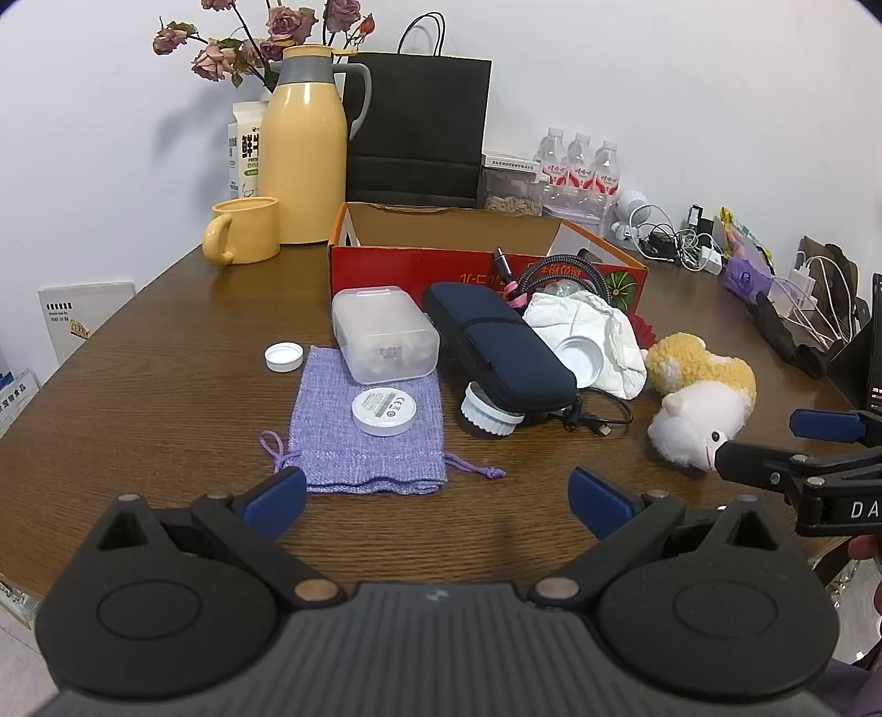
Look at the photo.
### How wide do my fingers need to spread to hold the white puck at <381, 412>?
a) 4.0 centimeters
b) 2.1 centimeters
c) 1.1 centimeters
a

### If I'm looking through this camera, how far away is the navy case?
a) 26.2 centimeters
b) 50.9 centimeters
a

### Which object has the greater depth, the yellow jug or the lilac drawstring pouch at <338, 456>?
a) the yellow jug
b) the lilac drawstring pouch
a

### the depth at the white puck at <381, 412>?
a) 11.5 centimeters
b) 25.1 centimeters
b

